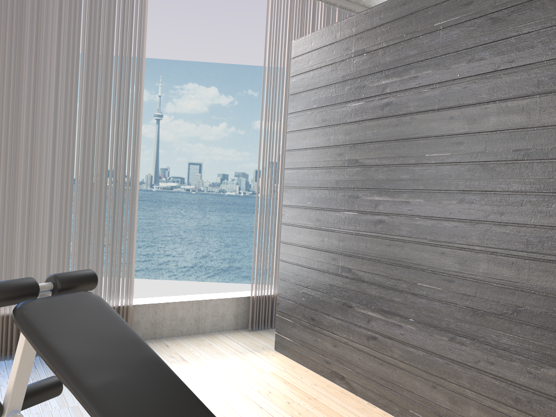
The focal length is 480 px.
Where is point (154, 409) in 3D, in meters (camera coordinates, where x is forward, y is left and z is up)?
(1.43, 0.37, -0.59)

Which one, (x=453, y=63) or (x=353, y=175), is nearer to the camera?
(x=453, y=63)

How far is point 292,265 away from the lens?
3.21 m

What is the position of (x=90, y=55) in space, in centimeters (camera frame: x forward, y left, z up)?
(304, 118, 97)

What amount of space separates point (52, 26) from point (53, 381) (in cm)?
212

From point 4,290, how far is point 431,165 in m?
1.82

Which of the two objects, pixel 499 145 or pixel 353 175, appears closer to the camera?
pixel 499 145

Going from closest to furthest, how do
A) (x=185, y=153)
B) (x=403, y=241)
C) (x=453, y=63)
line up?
(x=453, y=63) → (x=403, y=241) → (x=185, y=153)

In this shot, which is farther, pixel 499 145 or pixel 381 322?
pixel 381 322

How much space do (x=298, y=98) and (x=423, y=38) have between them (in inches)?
41.1

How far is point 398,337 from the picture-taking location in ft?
7.90

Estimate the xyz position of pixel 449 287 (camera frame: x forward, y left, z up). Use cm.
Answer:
(217, -77, -36)

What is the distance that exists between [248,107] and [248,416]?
31022 mm

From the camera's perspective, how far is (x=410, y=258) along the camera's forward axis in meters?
2.37

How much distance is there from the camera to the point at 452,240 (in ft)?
7.10

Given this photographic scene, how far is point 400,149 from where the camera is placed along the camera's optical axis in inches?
96.2

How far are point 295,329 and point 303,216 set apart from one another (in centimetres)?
74

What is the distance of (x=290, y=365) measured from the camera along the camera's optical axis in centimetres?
307

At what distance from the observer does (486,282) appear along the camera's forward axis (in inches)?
79.6

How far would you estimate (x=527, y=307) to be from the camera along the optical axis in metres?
1.87

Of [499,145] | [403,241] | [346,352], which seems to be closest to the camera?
[499,145]

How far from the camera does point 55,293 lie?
1687 mm

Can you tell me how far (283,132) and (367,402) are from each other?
2.13 m
